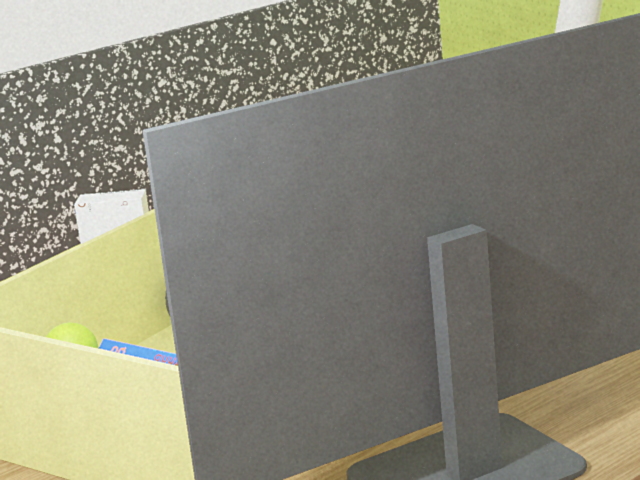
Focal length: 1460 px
Prompt: Length of the straight line joining the spot at (373,147) and the spot at (539,390)? Answer in m. Format: JSON
Response: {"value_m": 0.5}

Prompt: Tell me the distance from the viewpoint to the spot at (89,429). Answer in m. Format: JSON
Response: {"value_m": 1.6}

Prompt: Guess how far the spot at (383,252) is from the lens. Answer in m. Format: JSON
Response: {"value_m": 1.4}

Prompt: which of the spot at (373,147) and the spot at (36,184) does the camera see from farther away
Format: JSON
Response: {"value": "spot at (36,184)"}

Prompt: From this vantage point, how far off is the spot at (410,380)? Answer in m. Format: JSON
Response: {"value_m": 1.5}

Prompt: Camera distance of the spot at (396,467)? Answer in m. Format: JSON
Response: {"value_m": 1.6}

Prompt: Depth reading at the spot at (539,390)? Answer in m. Format: JSON
Response: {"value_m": 1.7}

Prompt: what's the real distance the spot at (396,467) to the spot at (36,184)
Answer in m. Format: JSON
Response: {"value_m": 1.0}

